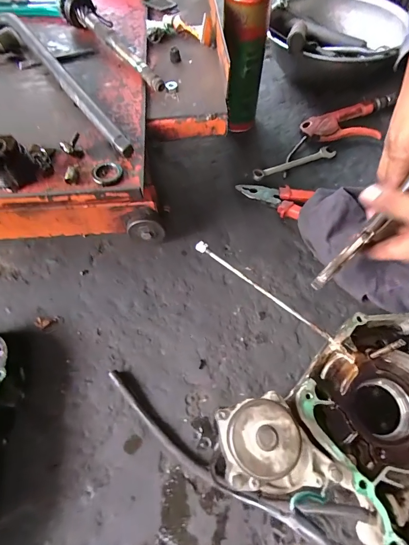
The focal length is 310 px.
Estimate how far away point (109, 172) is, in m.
0.28
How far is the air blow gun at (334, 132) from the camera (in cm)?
53.7
